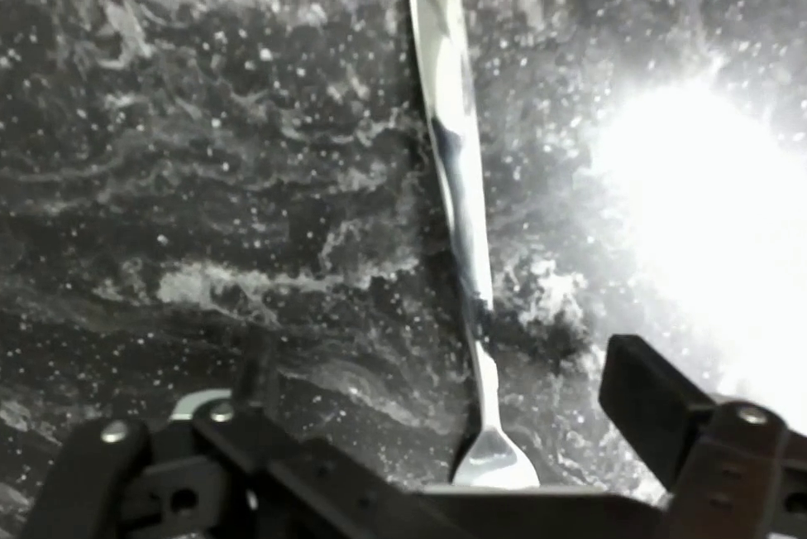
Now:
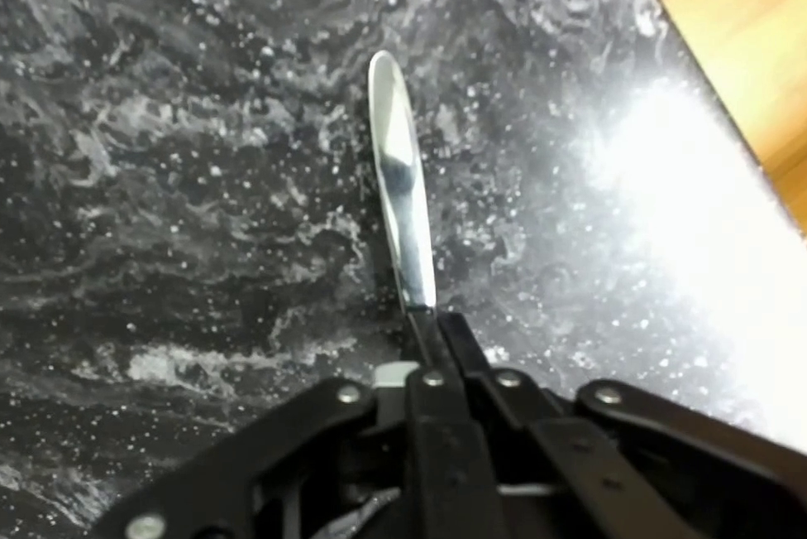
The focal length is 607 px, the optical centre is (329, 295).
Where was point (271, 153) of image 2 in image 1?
[330, 35]
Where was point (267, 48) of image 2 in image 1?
out of view
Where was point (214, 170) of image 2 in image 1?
[264, 54]
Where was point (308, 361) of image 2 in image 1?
[363, 285]
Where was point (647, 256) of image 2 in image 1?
[748, 169]
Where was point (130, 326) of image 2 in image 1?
[161, 238]
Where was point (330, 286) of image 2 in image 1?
[391, 196]
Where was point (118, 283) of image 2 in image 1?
[149, 186]
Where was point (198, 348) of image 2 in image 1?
[238, 266]
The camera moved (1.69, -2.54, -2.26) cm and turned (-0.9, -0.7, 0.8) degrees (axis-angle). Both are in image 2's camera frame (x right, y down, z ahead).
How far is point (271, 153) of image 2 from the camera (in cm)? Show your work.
Same point in image 1: (330, 35)
Lens distortion: small
Corrected for the turn = (330, 35) rotated by (0.9, 0.7, -0.8) degrees = (334, 24)
Parallax in y = 24 - 153 = -129 px
Pixels from centre = 24 - 295 = -271 px
Depth = (focal length · move down - pixels from centre · move ahead) / parallax = (607 · (-2.54) - (-271) · (-2.26)) / (-129) = (-1541.78 - 612.46) / (-129) = -2154.24 / (-129) = 16.7 cm
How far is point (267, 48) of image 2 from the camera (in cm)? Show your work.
Same point in image 1: out of view, so can't triangulate
Estimated depth ≈ 15.9 cm
